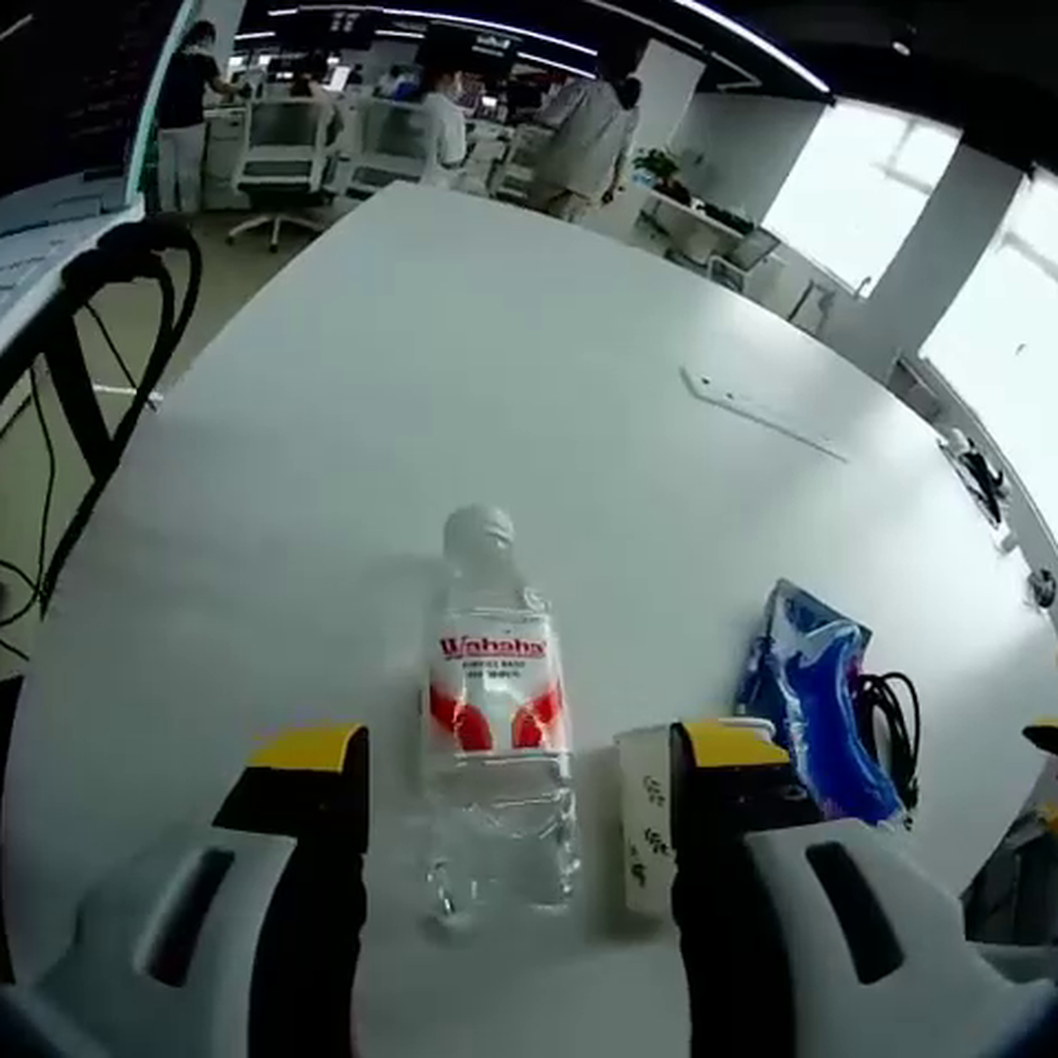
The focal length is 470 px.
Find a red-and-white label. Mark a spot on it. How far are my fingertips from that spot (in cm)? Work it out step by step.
Where the fingertips would meet: pixel (511, 704), depth ≈ 12.4 cm
Red-and-white label: pixel (494, 671), depth ≈ 14.7 cm
Forward = object depth − fingertip depth = 14.7 − 12.4 = 2.3 cm
Right of the fingertips ≈ -0.6 cm
Down from the fingertips ≈ -0.3 cm
Total distance = √(forward² + right² + down²) = √(2.3² + (-0.6)² + (-0.3)²) = 2.4 cm
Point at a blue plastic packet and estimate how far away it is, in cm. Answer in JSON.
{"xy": [807, 651], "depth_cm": 22.4}
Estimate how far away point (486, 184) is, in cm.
234.3
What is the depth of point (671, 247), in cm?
319.6
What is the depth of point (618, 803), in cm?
18.3
